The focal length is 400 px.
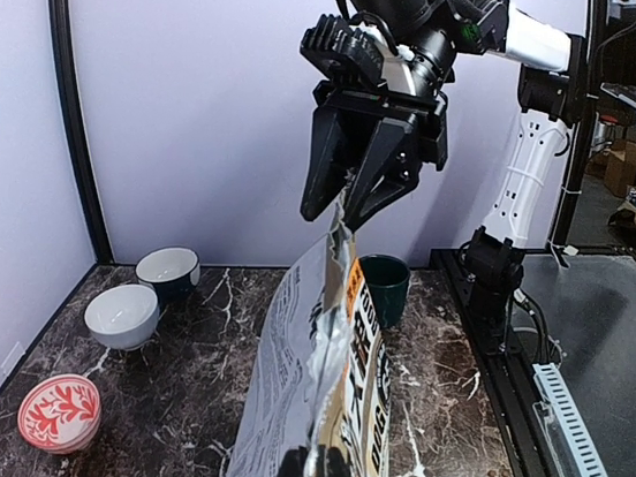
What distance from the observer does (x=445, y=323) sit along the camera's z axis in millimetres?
602

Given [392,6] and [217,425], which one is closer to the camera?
[392,6]

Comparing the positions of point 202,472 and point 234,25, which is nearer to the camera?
point 202,472

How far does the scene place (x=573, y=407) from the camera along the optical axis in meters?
0.43

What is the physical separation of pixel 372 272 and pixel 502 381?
0.858 feet

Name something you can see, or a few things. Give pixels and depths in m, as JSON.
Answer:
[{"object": "pale grey bowl", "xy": [122, 315], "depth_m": 0.550}, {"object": "red-and-white patterned bowl", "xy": [59, 411], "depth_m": 0.399}]

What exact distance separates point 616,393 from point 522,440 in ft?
0.65

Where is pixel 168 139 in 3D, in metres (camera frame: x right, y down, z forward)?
(-0.285, -0.191, 0.708)

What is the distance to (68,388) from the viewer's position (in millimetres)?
412

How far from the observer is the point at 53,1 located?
0.55m

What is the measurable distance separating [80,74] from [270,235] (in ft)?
1.70

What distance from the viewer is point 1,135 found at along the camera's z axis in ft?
1.60

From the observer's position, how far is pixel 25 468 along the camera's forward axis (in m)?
0.34

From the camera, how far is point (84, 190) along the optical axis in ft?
2.40

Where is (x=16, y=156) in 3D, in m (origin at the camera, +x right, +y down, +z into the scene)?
(-0.513, -0.147, 0.531)

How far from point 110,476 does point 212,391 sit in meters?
0.18

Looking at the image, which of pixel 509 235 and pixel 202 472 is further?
pixel 509 235

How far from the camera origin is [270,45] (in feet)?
2.06
